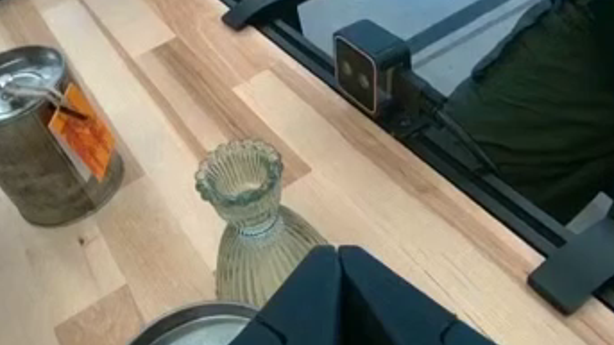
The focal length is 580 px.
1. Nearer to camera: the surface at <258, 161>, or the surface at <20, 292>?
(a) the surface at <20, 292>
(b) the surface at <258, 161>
b
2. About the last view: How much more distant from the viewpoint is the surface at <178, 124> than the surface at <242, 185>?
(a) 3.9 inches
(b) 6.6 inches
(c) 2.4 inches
b
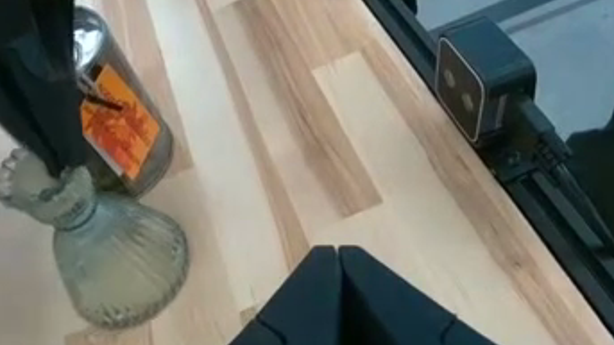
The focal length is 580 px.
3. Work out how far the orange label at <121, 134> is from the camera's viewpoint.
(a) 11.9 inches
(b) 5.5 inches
a
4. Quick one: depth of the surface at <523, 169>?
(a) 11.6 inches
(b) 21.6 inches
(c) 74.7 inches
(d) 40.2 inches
a
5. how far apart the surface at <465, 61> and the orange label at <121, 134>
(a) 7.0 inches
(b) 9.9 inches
a
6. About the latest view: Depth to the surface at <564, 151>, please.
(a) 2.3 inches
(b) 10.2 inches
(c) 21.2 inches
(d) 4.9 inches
b
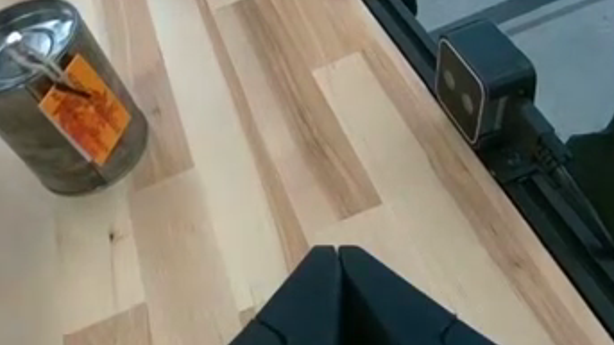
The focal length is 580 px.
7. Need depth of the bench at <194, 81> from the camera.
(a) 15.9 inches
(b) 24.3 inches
a
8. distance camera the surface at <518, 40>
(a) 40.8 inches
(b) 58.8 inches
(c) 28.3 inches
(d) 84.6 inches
b
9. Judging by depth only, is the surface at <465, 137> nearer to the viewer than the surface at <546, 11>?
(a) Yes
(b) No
a
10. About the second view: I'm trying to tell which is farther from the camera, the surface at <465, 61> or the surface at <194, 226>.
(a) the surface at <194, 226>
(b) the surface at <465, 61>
a
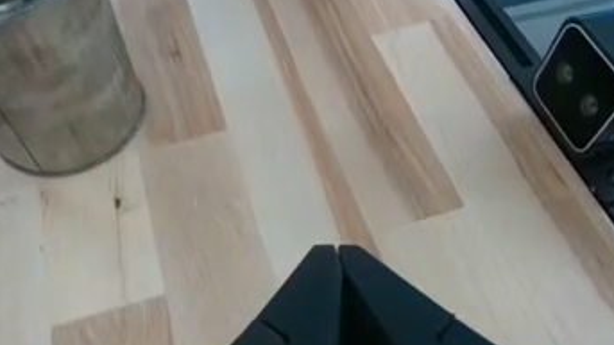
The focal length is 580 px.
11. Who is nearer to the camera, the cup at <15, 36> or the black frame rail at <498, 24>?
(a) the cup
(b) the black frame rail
a
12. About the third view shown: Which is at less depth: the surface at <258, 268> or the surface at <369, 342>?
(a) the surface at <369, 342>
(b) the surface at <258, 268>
a
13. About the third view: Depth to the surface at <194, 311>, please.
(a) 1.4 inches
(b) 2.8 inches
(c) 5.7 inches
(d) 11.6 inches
d
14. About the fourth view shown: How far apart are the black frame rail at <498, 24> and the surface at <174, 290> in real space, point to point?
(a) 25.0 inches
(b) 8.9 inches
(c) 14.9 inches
b
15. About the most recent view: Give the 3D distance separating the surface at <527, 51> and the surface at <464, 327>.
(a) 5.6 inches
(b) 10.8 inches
b
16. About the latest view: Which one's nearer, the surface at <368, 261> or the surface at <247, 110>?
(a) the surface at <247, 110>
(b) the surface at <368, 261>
b
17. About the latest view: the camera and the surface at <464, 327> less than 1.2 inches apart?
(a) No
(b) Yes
a
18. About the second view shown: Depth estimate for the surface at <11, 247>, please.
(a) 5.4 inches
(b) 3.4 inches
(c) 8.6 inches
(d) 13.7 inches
d
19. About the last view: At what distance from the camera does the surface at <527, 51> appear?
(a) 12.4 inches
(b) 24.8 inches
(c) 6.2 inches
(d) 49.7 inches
a
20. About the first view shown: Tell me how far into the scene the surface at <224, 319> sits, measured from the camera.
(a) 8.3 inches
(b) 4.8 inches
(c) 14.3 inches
a
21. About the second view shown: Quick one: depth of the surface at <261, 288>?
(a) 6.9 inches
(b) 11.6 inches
b
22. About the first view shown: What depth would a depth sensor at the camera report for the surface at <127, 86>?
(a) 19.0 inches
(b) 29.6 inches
a
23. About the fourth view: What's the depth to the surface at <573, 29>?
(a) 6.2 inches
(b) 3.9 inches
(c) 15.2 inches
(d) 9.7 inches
d
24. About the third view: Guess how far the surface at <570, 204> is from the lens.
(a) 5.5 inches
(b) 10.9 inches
b
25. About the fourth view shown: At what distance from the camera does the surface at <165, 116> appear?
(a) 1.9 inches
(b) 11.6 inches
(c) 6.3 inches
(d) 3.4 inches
b
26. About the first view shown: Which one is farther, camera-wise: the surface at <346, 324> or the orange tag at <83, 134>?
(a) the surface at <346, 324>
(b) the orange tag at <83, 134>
b
